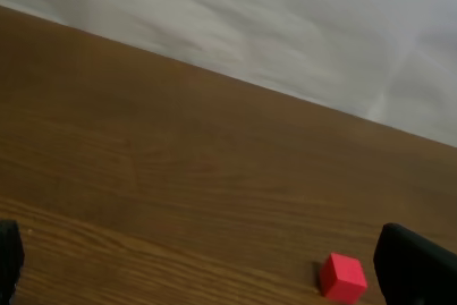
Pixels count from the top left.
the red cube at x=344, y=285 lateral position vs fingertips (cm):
11.7 right
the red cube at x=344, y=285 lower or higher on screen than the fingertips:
lower
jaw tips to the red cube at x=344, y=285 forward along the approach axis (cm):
13.4
